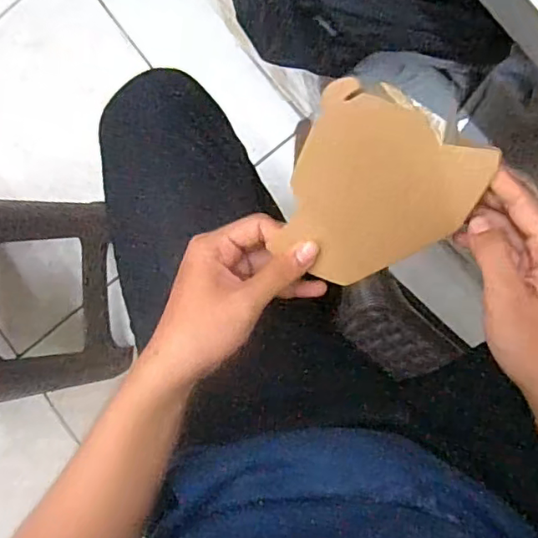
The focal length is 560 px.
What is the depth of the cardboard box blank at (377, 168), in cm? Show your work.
Edge pixels: (419, 108), (318, 278)
Actual size ≈ 13.0 cm
Apparent size = √((419 − 318)² + (278 − 108)²) = 198 px
Depth = focal length × actual size / apparent size = 560 × 13.0 / 198 = 36.8 cm
